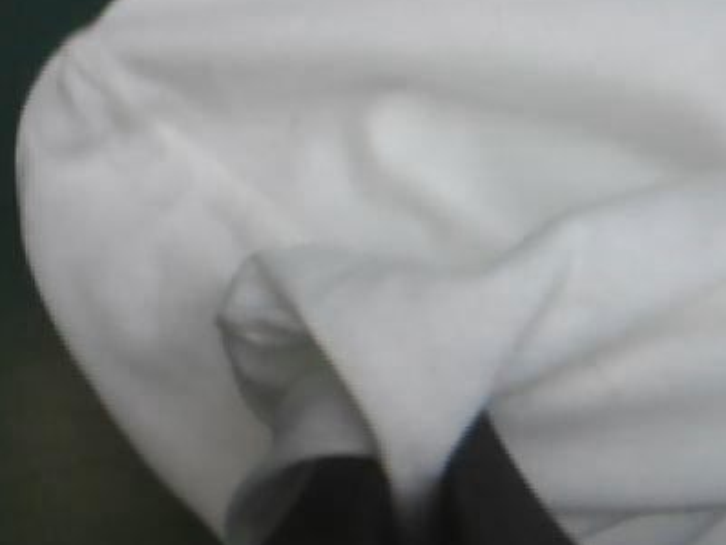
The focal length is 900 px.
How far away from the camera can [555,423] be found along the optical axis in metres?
0.172

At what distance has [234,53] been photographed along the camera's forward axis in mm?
184

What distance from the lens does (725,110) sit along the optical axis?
18.5 cm

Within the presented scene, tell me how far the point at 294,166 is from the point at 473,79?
0.042 m

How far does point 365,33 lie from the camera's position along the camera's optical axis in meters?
0.184

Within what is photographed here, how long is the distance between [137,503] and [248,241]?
0.062 meters

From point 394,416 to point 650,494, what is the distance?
89 millimetres

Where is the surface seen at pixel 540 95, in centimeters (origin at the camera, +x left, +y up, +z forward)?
(-3.8, 3.7, 18.8)

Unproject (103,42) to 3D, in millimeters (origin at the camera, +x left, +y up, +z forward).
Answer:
(53, 47, 186)

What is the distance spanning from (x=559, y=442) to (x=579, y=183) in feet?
0.181

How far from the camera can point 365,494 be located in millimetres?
93

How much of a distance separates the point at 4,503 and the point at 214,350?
2.24 inches

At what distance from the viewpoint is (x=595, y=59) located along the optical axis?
7.21 inches

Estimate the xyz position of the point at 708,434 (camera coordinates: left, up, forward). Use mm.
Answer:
(-68, -32, 176)

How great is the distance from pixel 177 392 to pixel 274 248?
0.037 metres

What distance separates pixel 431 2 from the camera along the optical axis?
0.610ft

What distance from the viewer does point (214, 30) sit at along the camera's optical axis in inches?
7.23

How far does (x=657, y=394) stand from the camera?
0.573 feet
